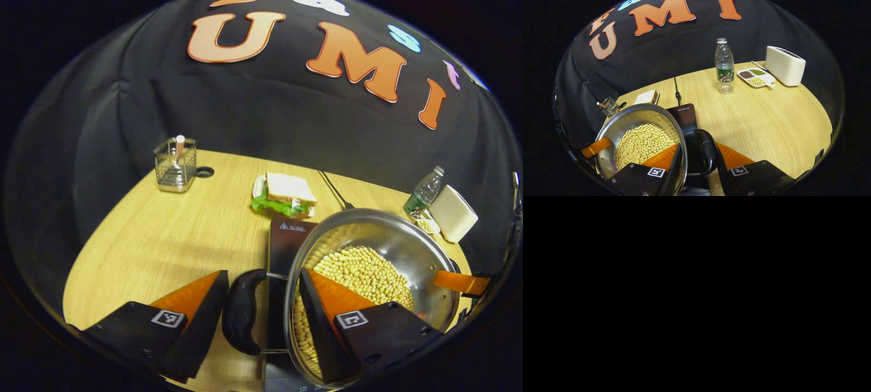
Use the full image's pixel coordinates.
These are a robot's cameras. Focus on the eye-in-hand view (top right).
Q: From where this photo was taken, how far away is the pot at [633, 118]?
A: About 20 cm.
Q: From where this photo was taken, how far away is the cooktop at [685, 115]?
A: About 23 cm.
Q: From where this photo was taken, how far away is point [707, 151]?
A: About 10 cm.
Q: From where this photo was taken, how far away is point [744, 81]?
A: About 38 cm.
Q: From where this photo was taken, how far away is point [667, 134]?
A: About 18 cm.
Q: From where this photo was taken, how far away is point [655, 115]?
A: About 18 cm.
